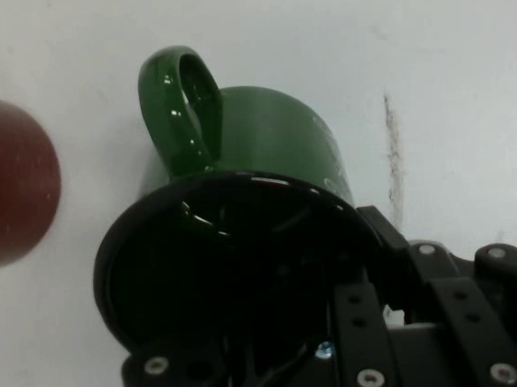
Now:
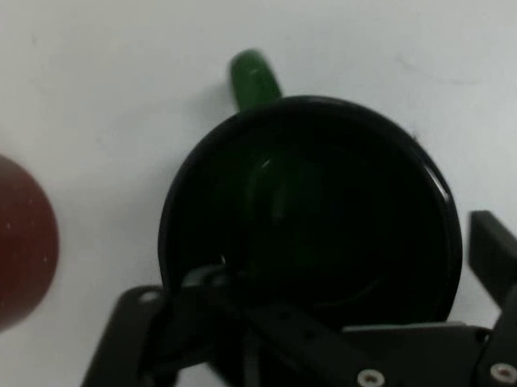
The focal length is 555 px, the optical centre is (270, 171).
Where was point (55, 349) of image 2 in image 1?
[52, 283]
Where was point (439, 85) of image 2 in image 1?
[408, 54]
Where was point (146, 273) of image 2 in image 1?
hidden
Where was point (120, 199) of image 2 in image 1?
[118, 147]
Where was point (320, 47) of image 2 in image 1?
[304, 17]
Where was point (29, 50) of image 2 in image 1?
[43, 11]
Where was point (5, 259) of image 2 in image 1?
[13, 185]
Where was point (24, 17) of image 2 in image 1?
out of view
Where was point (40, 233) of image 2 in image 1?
[45, 171]
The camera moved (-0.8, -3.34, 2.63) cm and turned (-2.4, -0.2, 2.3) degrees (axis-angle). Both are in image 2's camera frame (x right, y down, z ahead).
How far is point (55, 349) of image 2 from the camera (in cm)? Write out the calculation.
Match in image 1: (52, 283)
Lens distortion: small
Without the rotation = (52, 283) rotated by (2.4, 0.2, -2.3) degrees = (60, 267)
Parallax in y = 267 - 349 = -82 px
Pixels from centre = 267 - 171 = 96 px
Depth = (focal length × move down - pixels from centre × move ahead) / parallax = (555 × (-3.34) - 96 × 2.63) / (-82) = (-1853.7 - 252.48) / (-82) = -2106.18 / (-82) = 25.7 cm
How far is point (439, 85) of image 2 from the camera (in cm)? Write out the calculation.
Match in image 1: (408, 54)
Lens distortion: small
Without the rotation = (408, 54) rotated by (2.4, 0.2, -2.3) degrees = (406, 24)
Parallax in y = 24 - 85 = -61 px
Pixels from centre = 24 - 171 = -147 px
Depth = (focal length × move down - pixels from centre × move ahead) / parallax = (555 × (-3.34) - (-147) × 2.63) / (-61) = (-1853.7 - (-386.61)) / (-61) = -1467.09 / (-61) = 24.1 cm
